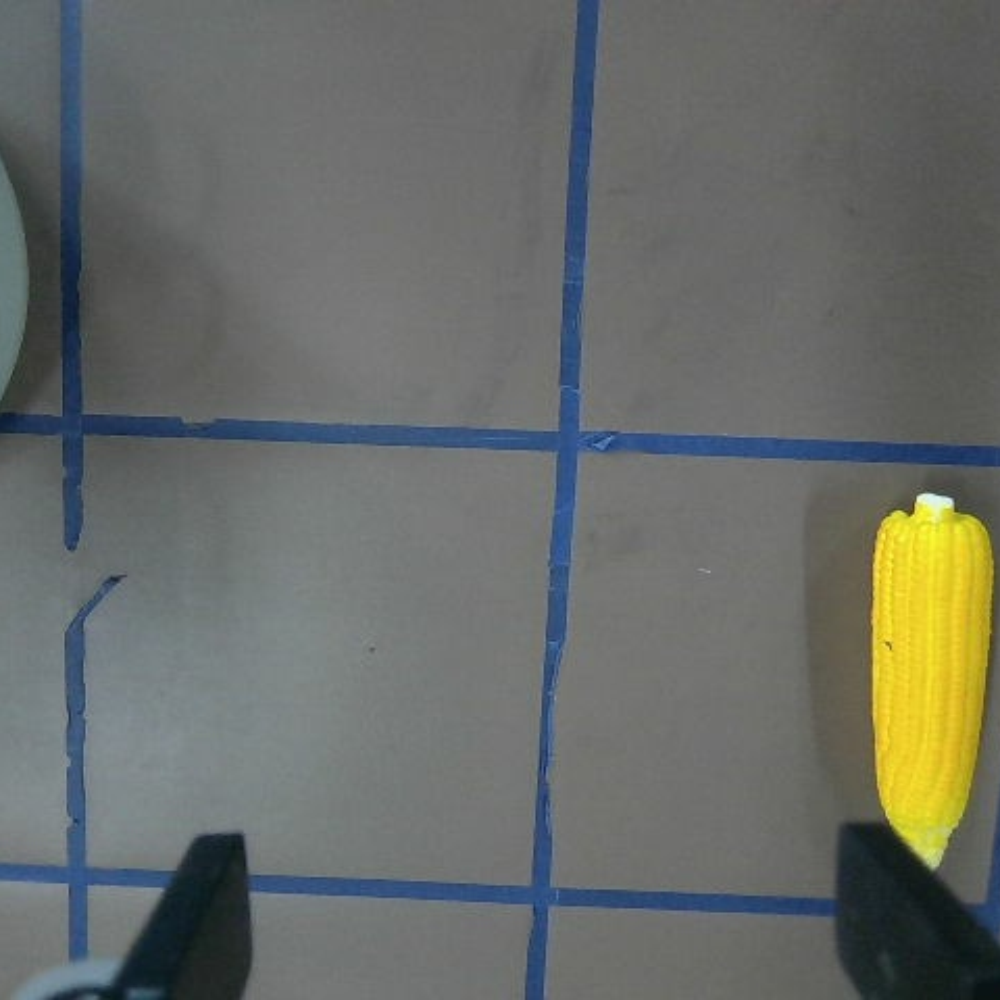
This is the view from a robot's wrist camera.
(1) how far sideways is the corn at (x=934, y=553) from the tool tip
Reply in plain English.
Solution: Best guess: 19.5 cm to the right.
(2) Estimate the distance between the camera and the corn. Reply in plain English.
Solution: Its depth is about 43.2 cm.
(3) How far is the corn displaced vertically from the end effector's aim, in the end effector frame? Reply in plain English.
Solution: Move 0.7 cm up.
